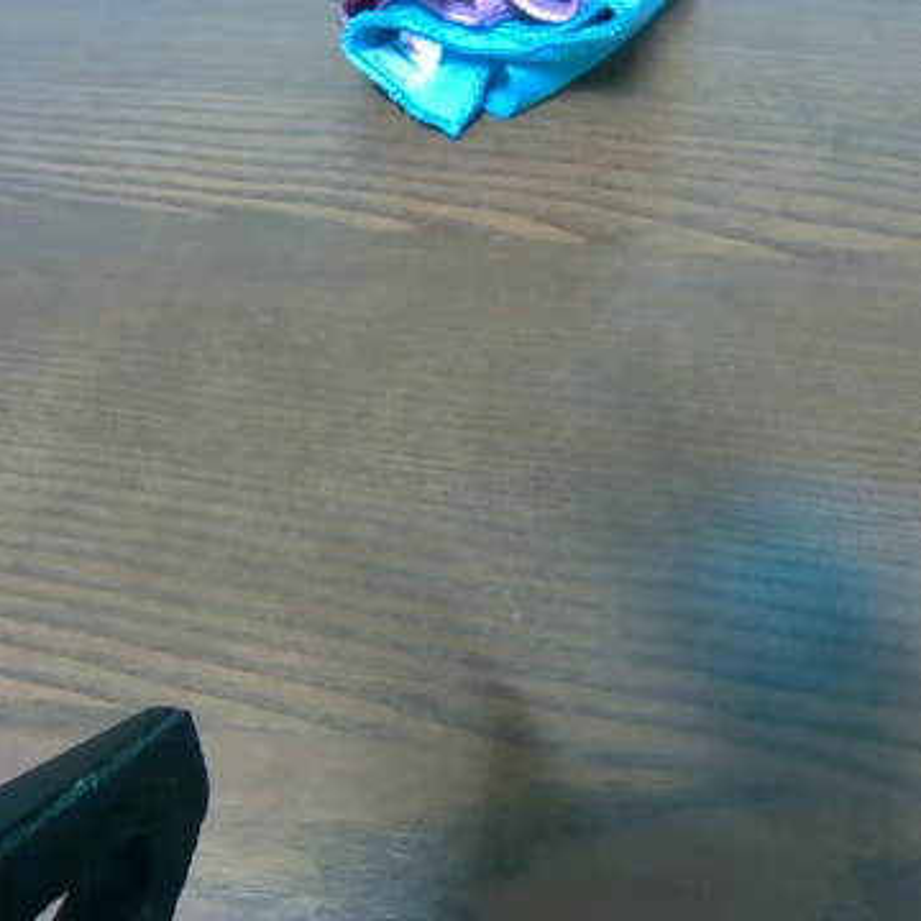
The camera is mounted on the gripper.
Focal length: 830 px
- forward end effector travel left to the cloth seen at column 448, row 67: 291 millimetres.
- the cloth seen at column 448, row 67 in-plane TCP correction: Left 50 millimetres / up 68 millimetres.
